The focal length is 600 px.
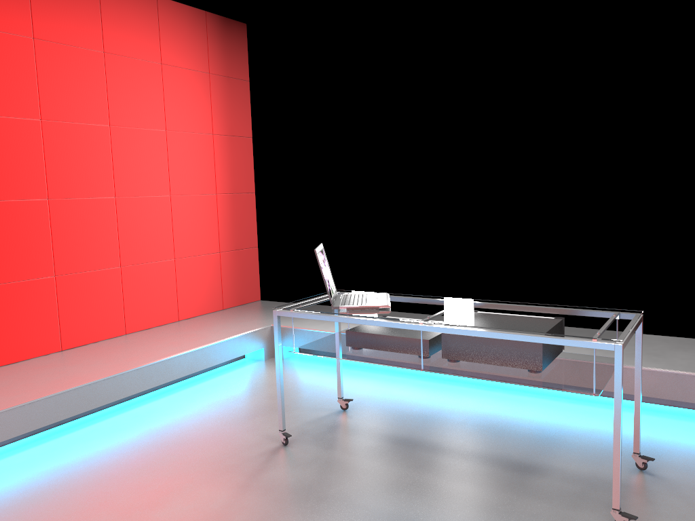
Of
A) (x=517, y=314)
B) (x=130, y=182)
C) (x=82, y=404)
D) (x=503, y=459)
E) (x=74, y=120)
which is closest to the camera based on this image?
(x=517, y=314)

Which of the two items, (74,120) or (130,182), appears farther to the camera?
(130,182)

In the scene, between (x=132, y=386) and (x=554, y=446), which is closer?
(x=554, y=446)

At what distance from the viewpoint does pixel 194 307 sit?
494cm

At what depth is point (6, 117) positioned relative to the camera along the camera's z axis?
11.9 ft

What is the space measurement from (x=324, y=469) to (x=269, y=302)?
295 centimetres

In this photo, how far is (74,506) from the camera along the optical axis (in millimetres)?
2442

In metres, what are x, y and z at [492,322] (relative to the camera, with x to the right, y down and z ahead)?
(0.58, 0.25, 2.41)

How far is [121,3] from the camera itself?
427cm

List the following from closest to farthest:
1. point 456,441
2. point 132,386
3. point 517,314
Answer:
1. point 517,314
2. point 456,441
3. point 132,386

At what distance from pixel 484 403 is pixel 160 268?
8.64 ft

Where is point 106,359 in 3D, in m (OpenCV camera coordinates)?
(-1.49, 0.61, 3.72)

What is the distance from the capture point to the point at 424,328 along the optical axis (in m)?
2.47

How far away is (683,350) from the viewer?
11.4 ft

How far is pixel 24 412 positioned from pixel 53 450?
0.77ft

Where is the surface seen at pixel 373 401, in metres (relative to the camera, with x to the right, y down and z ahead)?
(0.15, 0.83, 3.53)

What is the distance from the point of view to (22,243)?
147 inches

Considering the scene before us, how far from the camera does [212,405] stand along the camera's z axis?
3.57 m

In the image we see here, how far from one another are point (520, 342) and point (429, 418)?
102cm

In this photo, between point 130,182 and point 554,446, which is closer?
point 554,446

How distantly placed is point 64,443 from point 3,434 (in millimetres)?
298

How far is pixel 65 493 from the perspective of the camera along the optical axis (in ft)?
8.37

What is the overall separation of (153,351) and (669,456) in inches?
117
